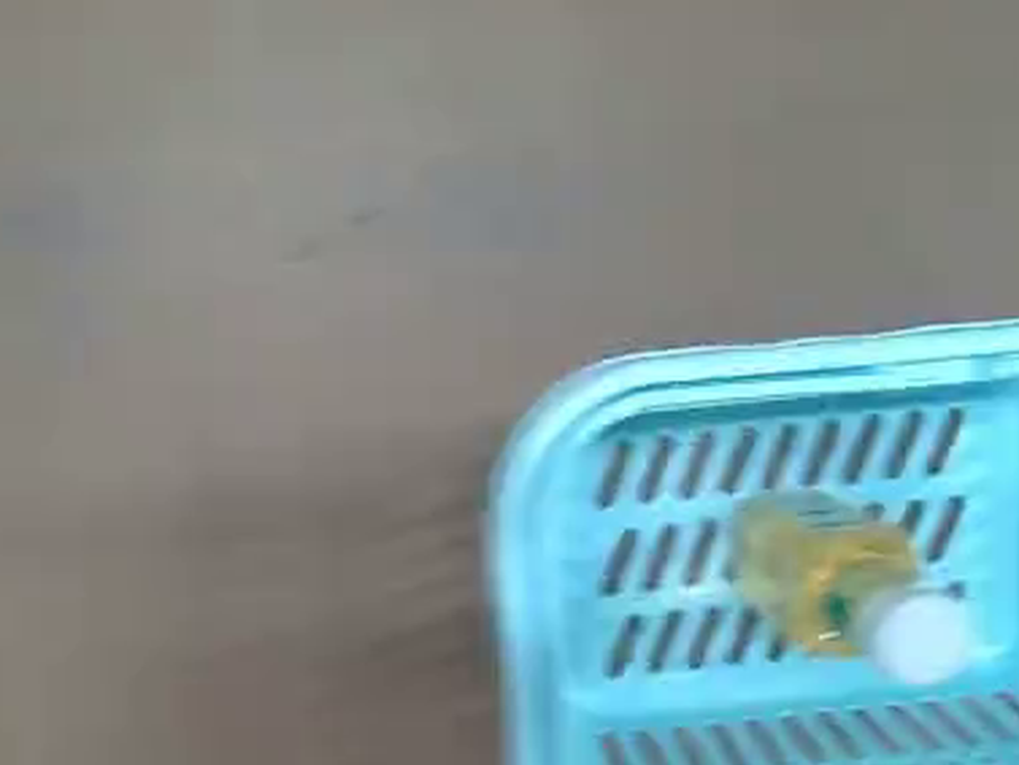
the juice bottle near x=836, y=577 width estimate = 2.5in.
camera range to the juice bottle near x=836, y=577 = 17.4in.
